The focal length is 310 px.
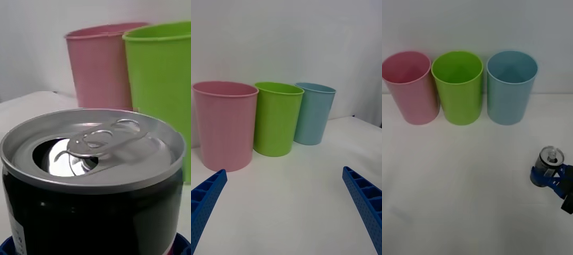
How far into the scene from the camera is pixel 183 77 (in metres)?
0.40

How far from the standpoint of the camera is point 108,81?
0.54 m

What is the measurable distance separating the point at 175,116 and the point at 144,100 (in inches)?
2.01

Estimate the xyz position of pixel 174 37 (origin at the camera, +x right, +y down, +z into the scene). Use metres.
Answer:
(0.097, -0.111, 0.378)

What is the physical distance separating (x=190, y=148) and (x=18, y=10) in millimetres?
821

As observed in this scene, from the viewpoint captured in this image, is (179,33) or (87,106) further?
(87,106)

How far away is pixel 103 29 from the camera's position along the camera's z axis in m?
0.64

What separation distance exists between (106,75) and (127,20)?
18.7 cm

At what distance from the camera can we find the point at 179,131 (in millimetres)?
436

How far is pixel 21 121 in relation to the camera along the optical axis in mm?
830

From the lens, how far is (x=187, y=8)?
0.53 metres

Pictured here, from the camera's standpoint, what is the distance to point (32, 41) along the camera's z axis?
103.2 centimetres

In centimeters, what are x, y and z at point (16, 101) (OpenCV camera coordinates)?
(-26.3, -8.6, 101.5)

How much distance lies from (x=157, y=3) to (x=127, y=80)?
0.560ft

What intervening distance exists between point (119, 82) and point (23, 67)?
2.345 ft

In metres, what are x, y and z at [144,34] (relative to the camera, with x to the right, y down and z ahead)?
(0.082, -0.155, 0.509)

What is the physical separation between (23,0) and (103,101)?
59.8 cm

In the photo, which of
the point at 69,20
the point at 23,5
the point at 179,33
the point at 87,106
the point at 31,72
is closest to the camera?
the point at 179,33

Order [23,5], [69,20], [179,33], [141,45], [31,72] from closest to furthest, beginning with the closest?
[141,45]
[179,33]
[69,20]
[23,5]
[31,72]

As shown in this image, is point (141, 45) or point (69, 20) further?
point (69, 20)

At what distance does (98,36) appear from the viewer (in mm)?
504

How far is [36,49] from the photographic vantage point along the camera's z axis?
1.02m

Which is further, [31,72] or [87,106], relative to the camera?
[31,72]
